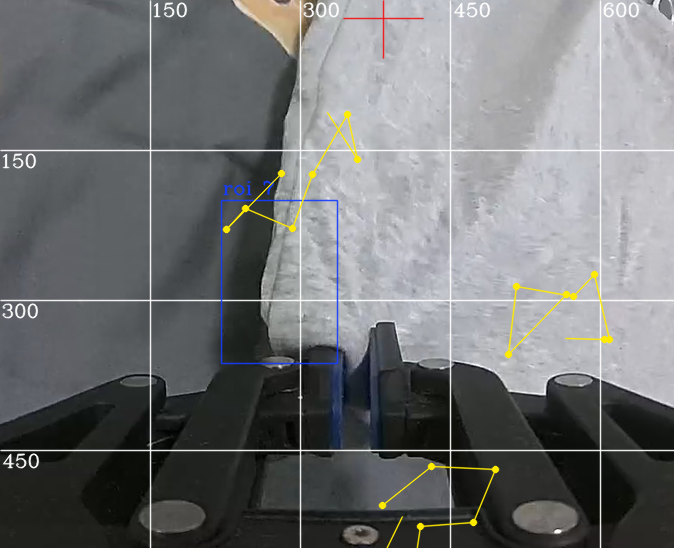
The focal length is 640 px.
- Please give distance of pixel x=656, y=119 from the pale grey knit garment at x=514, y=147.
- Approx. 15.7 cm.
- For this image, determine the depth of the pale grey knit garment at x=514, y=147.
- Approx. 23.5 cm.
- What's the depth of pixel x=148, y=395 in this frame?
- Approx. 9.7 cm.
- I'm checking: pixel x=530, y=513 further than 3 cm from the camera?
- Yes.
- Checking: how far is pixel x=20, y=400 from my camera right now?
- Approx. 13.9 cm.
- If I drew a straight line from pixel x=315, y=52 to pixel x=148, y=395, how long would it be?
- Approx. 14.3 cm.
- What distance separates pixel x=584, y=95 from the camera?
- Approx. 28.5 cm.
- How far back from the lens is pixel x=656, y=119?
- Approx. 33.1 cm.
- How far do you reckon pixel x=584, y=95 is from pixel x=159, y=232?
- Approx. 21.8 cm.
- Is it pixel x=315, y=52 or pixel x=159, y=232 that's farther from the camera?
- Pixel x=315, y=52.
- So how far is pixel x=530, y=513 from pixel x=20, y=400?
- Approx. 12.2 cm.
